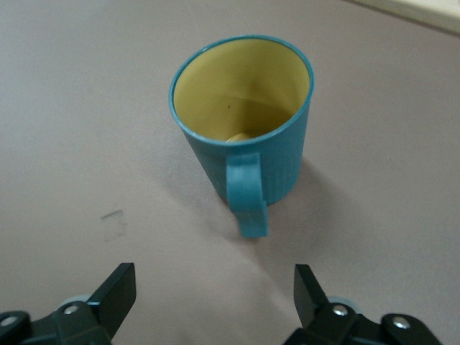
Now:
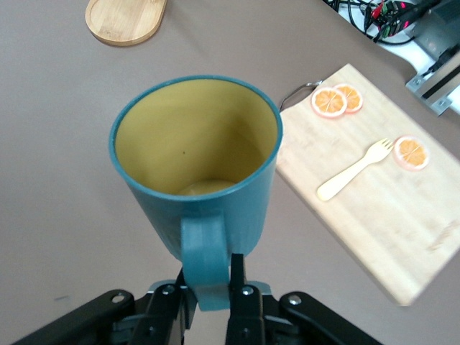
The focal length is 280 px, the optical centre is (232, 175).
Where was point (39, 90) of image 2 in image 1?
[68, 19]
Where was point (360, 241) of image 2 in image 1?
out of view
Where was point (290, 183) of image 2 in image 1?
[413, 12]
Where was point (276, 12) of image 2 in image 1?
out of view
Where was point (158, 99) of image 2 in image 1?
moved
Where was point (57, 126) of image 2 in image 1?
[89, 41]
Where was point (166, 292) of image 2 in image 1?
on the gripper
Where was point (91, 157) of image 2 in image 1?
[132, 57]
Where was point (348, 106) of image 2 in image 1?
out of view
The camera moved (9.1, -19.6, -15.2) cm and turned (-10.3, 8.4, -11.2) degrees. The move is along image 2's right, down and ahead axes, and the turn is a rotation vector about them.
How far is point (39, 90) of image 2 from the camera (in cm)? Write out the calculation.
Same point in image 1: (68, 19)
Lens distortion: small
Corrected for the turn = (68, 19) rotated by (10.3, -8.4, 11.2) degrees = (26, -121)
Parallax in y = -121 - 90 = -211 px
Pixels from centre = -121 - 175 = -296 px
Depth = (focal length * move down - pixels from centre * move ahead) / parallax = (280 * (-19.6) - (-296) * (-15.2)) / (-211) = (-5488 - 4499.2) / (-211) = -9987.2 / (-211) = 47.3 cm
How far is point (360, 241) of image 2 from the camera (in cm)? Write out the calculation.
Same point in image 1: out of view, so can't triangulate
Depth ≈ 40.8 cm
